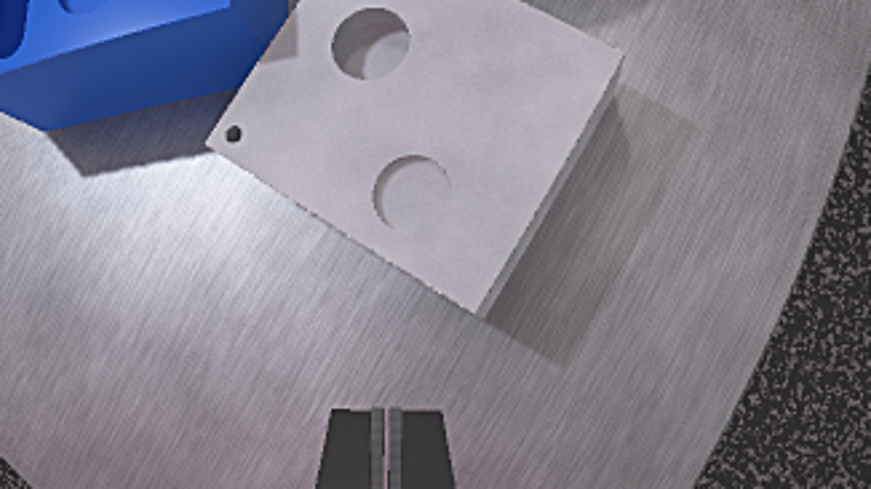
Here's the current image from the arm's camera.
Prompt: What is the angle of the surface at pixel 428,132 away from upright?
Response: 90 deg

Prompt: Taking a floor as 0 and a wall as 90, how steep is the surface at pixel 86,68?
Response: 90 deg

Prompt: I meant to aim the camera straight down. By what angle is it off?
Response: 12 deg

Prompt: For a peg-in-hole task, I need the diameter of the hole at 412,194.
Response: 0.03 m

